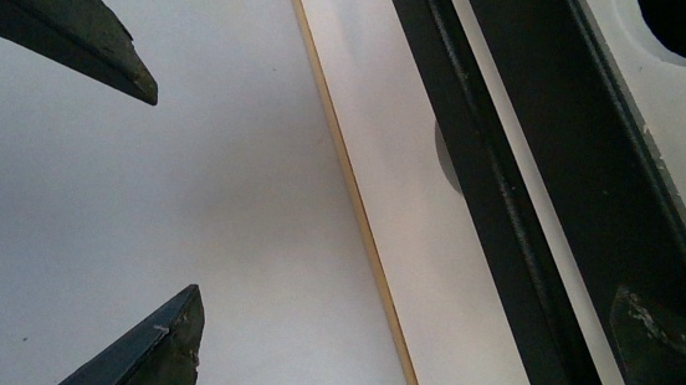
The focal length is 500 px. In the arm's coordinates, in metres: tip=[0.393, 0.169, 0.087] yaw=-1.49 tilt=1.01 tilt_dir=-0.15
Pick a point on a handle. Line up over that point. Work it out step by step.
Handle: pixel (508, 196)
Spot straight below the gripper: (264, 366)
Error right in the picture ≈ 0.014 m
Error up in the picture ≈ 0.017 m
Picture right, in the arm's axes = (cos(yaw), sin(yaw)) = (cos(-1.49), sin(-1.49)) = (0.081, -0.997)
Picture up, in the arm's axes = (-sin(yaw), cos(yaw)) = (0.997, 0.081)
Move = error right × picture right + error up × picture up = 0.014 × (0.081, -0.997) + 0.017 × (0.997, 0.081) = (0.018, -0.013) m
Goal = tip + move = (0.393, 0.169) + (0.018, -0.013) = (0.411, 0.156) m
Distance to move = √(0.018² + (-0.013)²) = 0.022 m
Already lined up (within 0.02 m)? 0.022 ≥ 0.02, so no
